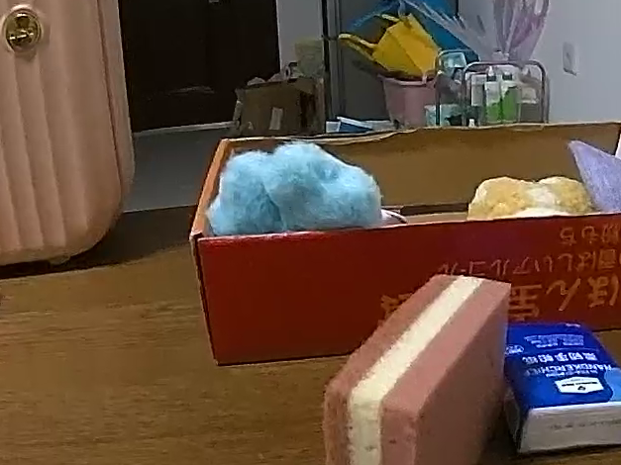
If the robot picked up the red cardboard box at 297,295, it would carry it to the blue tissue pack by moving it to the right in the frame.
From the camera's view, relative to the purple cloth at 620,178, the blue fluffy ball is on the left.
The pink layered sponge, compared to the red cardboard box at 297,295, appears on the right side in the image.
